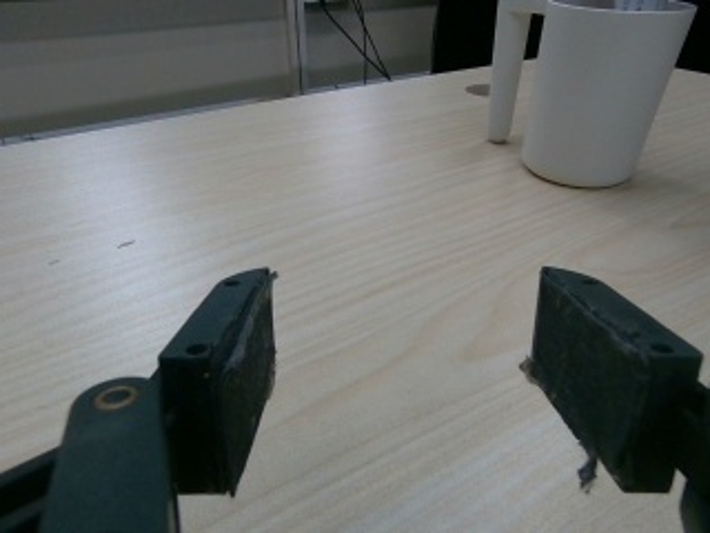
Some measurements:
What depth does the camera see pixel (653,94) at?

I'd say 260 mm.

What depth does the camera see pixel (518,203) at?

I'd say 276 mm.

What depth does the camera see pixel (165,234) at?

I'd say 250 mm.

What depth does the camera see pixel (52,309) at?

I'd say 201 mm.

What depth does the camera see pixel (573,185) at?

I'd say 289 mm.

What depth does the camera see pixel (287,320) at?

I'd say 194 mm.

